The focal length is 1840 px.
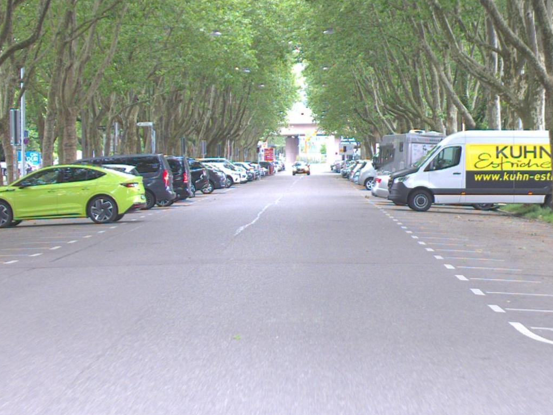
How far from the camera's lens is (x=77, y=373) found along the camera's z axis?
13.5m

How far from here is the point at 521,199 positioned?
2283 inches

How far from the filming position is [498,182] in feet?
190

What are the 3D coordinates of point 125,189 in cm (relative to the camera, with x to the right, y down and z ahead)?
(-398, -48, 4855)

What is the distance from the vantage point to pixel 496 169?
5801 cm

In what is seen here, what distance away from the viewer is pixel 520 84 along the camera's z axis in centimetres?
6857

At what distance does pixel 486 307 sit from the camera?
68.3ft

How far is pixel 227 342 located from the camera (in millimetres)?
16120

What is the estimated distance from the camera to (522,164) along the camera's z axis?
190 feet

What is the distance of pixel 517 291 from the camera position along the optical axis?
77.1ft
